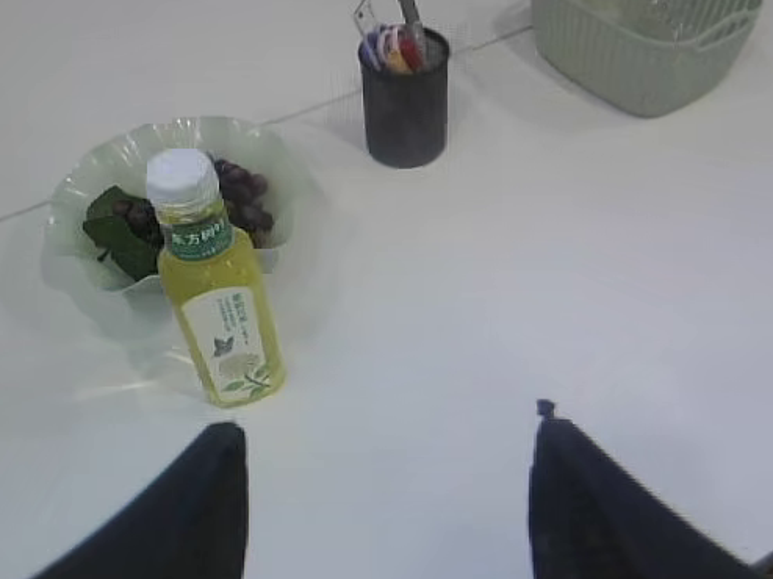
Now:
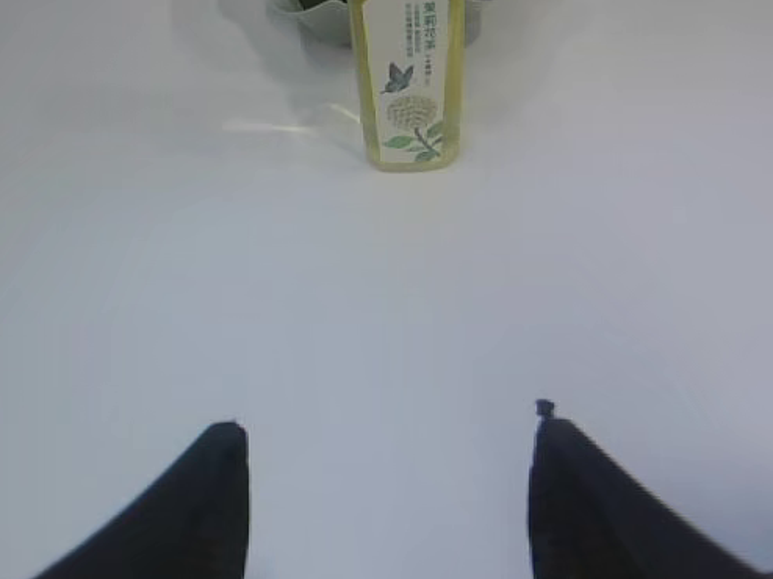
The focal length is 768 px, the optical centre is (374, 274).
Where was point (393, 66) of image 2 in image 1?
[217, 340]
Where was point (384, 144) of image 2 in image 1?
[221, 391]
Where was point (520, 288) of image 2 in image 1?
[359, 490]
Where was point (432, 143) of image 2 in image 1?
[261, 380]
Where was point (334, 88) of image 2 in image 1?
[165, 337]
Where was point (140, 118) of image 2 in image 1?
out of view
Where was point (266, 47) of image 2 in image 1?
[95, 309]
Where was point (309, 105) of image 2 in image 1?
[147, 359]
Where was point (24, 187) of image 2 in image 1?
out of view
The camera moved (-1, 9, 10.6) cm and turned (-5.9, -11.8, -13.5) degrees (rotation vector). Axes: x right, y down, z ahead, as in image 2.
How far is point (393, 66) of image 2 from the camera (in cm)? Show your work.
In image 1: (217, 340)
Lens distortion: small
With the camera's turn undone = (217, 340) rotated by (5.9, 11.8, 13.5) degrees = (375, 241)
Parallax in y = 241 - 66 = 175 px
Pixels from centre = 241 - 274 = -33 px
Depth = (focal length × move down - pixels from centre × move ahead) / parallax = (768 × 9 - (-33) × 10.6) / 175 = (6912 - (-349.8)) / 175 = 7261.8 / 175 = 41.5 cm
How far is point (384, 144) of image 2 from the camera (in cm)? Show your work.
In image 1: (221, 391)
Lens distortion: small
With the camera's turn undone = (221, 391) rotated by (5.9, 11.8, 13.5) degrees = (367, 290)
Parallax in y = 290 - 144 = 146 px
Pixels from centre = 290 - 274 = 16 px
Depth = (focal length × move down - pixels from centre × move ahead) / parallax = (768 × 9 - 16 × 10.6) / 146 = (6912 - 169.6) / 146 = 6742.4 / 146 = 46.2 cm
